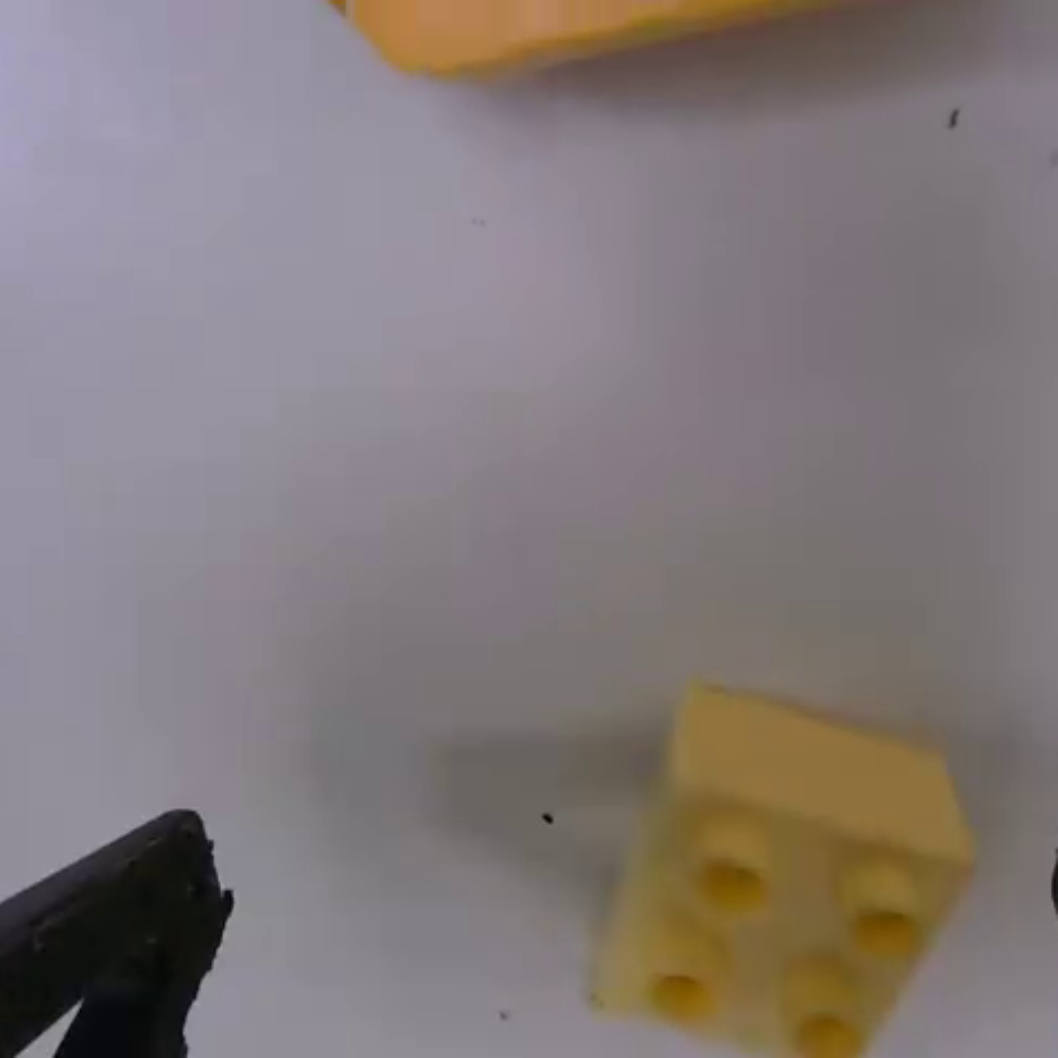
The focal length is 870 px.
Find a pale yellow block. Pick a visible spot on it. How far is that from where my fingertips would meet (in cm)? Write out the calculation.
Where the fingertips would meet: at (637, 856), depth ≈ 9.5 cm
Pale yellow block: at (787, 880), depth ≈ 8.9 cm
Ahead = object depth − fingertip depth = 8.9 − 9.5 = -0.6 cm
Right of the fingertips ≈ 1.5 cm
Down from the fingertips ≈ 0.0 cm
Total distance = √(ahead² + right² + down²) = √((-0.6)² + 1.5² + 0.0²) = 1.6 cm
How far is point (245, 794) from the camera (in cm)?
12.1
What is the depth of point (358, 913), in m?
0.13
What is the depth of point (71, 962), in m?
0.07
